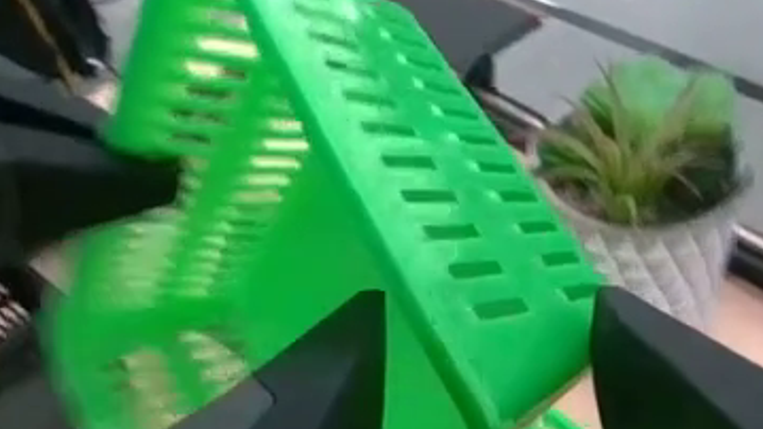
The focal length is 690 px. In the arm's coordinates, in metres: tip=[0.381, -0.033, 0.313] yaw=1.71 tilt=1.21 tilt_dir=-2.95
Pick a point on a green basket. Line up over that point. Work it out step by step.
Green basket: at (360, 190)
Spot straight below the gripper: (492, 316)
Offset right in the picture ≈ -0.018 m
Offset up in the picture ≈ 0.008 m
Picture right, in the arm's axes = (cos(yaw), sin(yaw)) = (cos(1.71), sin(1.71)) = (-0.139, 0.990)
Picture up, in the arm's axes = (-sin(yaw), cos(yaw)) = (-0.990, -0.139)
Move = offset right * picture right + offset up * picture up = -0.018 * (-0.139, 0.990) + 0.008 * (-0.990, -0.139) = (-0.005, -0.019) m
Target = tip + move = (0.381, -0.033) + (-0.005, -0.019) = (0.376, -0.052) m
Distance to move = sqrt((-0.005)^2 + (-0.019)^2) = 0.01965 m
Lined up already (within 0.02 m)? 0.01965 < 0.02, so yes
